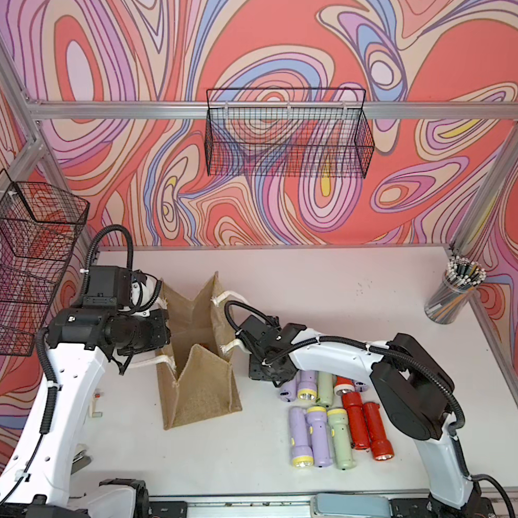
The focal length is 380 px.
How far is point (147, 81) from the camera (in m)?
0.88
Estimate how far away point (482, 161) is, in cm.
103.3
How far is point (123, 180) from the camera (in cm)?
107.3
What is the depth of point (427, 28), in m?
0.80
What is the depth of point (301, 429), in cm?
84.0
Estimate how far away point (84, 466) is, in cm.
81.9
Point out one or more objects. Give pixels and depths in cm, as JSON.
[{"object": "metal cup with pencils", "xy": [461, 277], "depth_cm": 92.0}, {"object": "purple flashlight", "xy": [302, 458], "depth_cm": 80.0}, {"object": "red flashlight", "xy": [382, 447], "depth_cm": 81.7}, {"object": "aluminium frame post", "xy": [42, 136], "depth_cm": 94.6}, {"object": "red flashlight", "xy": [352, 400], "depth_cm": 87.9}]
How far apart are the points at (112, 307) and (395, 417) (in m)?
0.44
